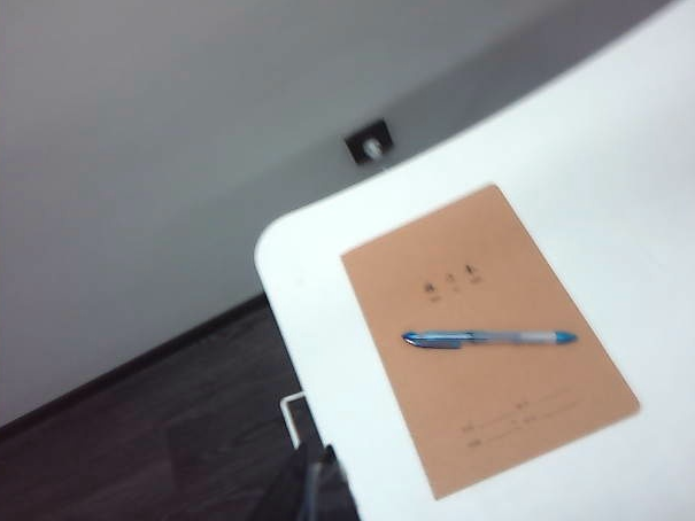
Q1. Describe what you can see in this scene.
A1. A white table with a rounded corner stands near a pale grey wall, with a brown notebook and a blue pen on top of it. A small dark fitting is on the wall behind the table, and the floor below is dark. The picture is tilted and a little blurry.

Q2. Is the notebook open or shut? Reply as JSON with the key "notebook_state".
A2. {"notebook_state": "shut"}

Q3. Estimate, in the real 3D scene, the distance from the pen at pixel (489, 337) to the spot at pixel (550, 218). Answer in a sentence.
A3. The straight-line distance between the pen at pixel (489, 337) and the spot at pixel (550, 218) is 136 millimetres.

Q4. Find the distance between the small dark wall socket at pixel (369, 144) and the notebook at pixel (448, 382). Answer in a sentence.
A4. The estimated distance from the notebook at pixel (448, 382) to the small dark wall socket at pixel (369, 144) is 658 millimetres.

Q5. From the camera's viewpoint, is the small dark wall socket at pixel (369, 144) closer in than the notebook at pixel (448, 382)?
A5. no

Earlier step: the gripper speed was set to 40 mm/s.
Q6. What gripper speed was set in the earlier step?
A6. The gripper speed was set to 40 mm/s.

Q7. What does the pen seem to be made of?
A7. It seems to be made of plastic.

